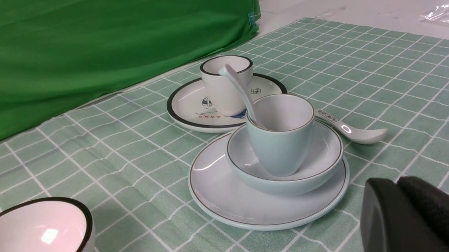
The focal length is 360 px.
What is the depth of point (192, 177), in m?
0.408
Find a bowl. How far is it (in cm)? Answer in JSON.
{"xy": [46, 225], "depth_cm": 33.7}
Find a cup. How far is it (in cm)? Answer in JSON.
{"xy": [279, 142], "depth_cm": 35.9}
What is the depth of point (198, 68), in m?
0.736
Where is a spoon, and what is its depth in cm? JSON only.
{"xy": [364, 137], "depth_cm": 45.6}
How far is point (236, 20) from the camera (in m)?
0.854
